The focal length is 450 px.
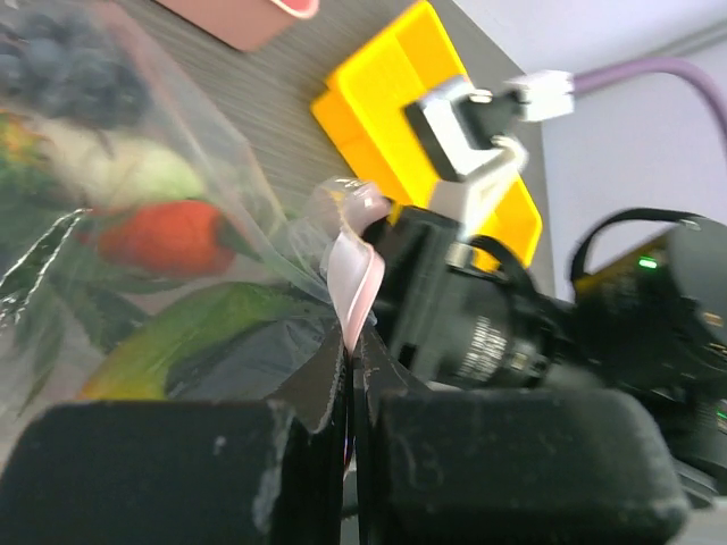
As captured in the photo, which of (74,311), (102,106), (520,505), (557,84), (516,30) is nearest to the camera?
(520,505)

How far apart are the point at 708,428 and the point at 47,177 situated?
376 millimetres

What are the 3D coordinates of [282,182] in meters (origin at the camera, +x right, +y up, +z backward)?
(-0.079, 0.089, -0.426)

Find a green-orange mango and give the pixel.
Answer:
(194, 334)

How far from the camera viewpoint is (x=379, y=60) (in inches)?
21.99

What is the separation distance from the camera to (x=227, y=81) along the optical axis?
399 mm

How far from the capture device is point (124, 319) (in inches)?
10.32

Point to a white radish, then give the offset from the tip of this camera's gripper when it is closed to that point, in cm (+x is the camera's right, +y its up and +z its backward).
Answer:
(115, 170), offset (-16.4, 8.8, -14.7)

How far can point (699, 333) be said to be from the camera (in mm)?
145

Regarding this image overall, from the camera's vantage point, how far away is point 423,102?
0.591 feet

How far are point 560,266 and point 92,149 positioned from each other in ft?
2.694

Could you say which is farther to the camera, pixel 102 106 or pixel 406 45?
pixel 406 45

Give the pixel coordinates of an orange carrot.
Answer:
[172,235]

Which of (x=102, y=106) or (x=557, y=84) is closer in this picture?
(x=557, y=84)

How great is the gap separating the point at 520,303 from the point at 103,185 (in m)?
0.269

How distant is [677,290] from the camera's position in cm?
14.5

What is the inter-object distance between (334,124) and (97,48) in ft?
0.704

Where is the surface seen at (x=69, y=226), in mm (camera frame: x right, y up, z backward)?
(-183, 30, -274)

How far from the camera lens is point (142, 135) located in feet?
1.027

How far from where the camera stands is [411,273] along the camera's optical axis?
6.29 inches
